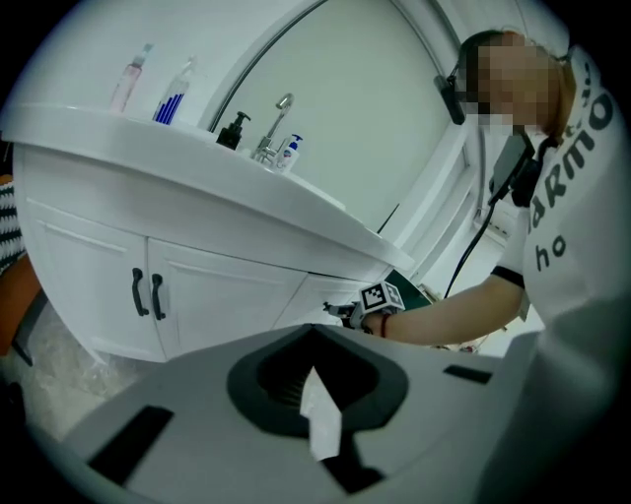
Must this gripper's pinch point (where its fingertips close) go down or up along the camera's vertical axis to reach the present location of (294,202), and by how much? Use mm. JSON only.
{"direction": "up", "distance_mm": 114}

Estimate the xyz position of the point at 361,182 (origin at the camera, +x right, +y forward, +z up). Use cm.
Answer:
(34.7, 101.0, 51.8)

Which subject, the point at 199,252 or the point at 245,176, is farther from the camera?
the point at 199,252

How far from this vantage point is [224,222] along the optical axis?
18.3 centimetres

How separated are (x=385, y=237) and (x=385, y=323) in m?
1.278

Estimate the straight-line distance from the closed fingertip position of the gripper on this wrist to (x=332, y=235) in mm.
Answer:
146

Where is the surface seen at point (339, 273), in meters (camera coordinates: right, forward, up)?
(0.063, 0.366, -0.051)

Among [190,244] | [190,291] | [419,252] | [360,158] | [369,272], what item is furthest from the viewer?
[419,252]

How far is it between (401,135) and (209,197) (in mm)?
1376

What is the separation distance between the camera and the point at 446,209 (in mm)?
1702

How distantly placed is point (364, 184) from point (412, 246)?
148.9 cm

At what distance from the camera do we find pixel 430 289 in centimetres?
234.7

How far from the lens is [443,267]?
2803mm

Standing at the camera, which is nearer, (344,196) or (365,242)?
(365,242)

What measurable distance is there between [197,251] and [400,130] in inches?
55.82

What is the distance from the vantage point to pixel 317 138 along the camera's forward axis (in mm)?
713

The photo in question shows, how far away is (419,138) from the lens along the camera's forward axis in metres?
0.949

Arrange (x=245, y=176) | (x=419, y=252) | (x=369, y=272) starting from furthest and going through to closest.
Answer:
(x=419, y=252) > (x=369, y=272) > (x=245, y=176)

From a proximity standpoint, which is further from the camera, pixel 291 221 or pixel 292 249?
pixel 292 249

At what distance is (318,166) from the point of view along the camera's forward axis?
2.700 feet

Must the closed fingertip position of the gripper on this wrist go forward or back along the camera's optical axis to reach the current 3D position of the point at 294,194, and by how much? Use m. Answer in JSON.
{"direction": "forward", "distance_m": 0.057}

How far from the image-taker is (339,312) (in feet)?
1.232

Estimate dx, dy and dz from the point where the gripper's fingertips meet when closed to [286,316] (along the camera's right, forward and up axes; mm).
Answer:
(-85, 279, -124)

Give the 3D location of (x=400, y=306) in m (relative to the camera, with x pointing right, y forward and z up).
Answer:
(0.195, 0.298, -0.122)

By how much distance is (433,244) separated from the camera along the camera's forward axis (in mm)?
1817

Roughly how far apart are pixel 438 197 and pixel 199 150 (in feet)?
7.782

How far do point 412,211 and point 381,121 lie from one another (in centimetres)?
83.4
